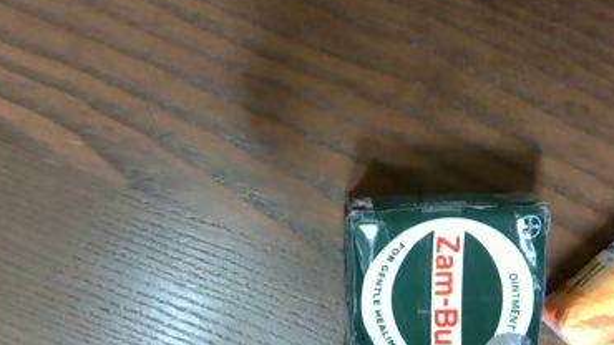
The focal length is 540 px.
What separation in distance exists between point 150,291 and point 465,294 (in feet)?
0.382

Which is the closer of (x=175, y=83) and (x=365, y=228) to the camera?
(x=365, y=228)

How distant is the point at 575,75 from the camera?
19.5cm

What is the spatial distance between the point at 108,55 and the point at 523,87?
147 mm

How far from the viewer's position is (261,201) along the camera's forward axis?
0.201 metres

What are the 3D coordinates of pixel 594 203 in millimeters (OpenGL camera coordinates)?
(101, -11, -199)

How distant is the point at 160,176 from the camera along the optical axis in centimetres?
20.0

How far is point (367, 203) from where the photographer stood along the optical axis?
184mm

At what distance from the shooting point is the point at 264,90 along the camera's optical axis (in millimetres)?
197

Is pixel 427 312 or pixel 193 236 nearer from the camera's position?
pixel 427 312

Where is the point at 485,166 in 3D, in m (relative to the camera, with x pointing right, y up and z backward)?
(0.062, 0.002, -0.199)

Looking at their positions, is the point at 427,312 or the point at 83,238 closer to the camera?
the point at 427,312

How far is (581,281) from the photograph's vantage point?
18.8 centimetres

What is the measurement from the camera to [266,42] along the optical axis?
0.195 meters

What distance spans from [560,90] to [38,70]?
18.7 cm

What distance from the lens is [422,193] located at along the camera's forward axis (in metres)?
0.200

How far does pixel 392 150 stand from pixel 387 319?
0.197ft

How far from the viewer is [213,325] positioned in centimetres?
20.6

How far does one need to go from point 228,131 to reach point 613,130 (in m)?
0.134

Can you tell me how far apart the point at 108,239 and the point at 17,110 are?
0.198ft

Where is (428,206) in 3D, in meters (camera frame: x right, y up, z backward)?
(0.038, -0.011, -0.176)
